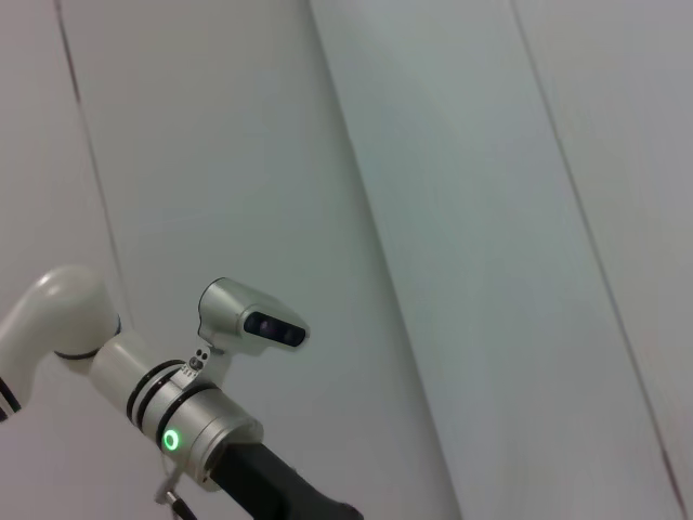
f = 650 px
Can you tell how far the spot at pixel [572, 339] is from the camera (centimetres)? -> Approx. 61.2 centimetres.
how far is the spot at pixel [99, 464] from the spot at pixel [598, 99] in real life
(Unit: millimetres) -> Approx. 681 millimetres.
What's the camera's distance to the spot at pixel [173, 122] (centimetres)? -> Approx. 89.7 centimetres.
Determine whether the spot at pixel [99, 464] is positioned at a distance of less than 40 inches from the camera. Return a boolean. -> True
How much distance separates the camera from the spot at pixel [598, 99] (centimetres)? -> Approx. 53.1 centimetres.
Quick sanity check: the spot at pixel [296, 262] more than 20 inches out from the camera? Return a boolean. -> True
